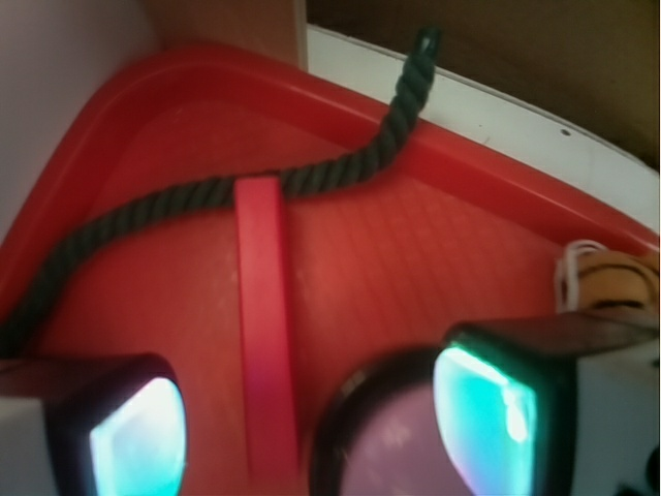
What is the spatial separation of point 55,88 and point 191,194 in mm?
67

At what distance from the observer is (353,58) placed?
0.520 feet

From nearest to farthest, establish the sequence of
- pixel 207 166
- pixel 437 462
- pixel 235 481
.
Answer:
pixel 437 462 → pixel 235 481 → pixel 207 166

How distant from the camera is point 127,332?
0.434 ft

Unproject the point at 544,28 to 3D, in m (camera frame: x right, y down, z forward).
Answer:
(0.100, -0.097, 0.135)

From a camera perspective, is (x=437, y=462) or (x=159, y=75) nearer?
(x=437, y=462)

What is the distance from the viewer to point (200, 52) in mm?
136

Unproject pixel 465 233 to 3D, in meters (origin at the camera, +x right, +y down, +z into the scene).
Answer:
(0.062, -0.008, 0.138)

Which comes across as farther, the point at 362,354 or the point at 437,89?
the point at 437,89

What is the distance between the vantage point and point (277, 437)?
0.097 meters

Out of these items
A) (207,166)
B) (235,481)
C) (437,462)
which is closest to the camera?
(437,462)

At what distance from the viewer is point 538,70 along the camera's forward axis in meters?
0.151

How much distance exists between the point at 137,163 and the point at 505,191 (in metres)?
0.153

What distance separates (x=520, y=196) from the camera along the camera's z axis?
0.131m

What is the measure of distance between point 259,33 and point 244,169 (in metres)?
0.052

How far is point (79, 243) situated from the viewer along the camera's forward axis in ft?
0.423

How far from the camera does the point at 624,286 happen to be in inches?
4.19

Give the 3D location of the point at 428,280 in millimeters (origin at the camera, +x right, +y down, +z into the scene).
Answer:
(45, 11, 134)

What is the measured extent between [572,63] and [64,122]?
0.222 m

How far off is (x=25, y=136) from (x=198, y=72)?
0.072 metres

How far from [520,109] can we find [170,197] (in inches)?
6.41

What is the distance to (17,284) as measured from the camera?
12.6 cm

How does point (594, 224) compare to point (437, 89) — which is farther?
point (437, 89)
